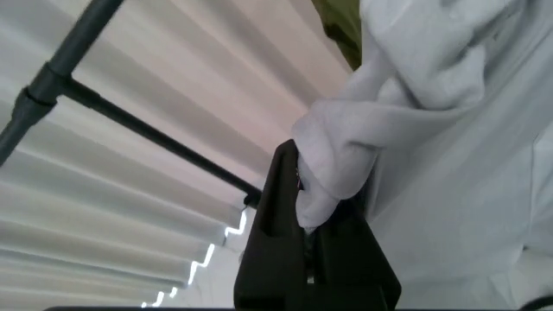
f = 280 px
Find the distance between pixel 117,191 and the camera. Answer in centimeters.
125
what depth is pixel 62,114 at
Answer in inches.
39
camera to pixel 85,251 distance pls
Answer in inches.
53
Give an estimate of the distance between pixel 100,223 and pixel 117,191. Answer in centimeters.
20
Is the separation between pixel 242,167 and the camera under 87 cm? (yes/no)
No
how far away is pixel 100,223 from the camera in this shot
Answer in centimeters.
131
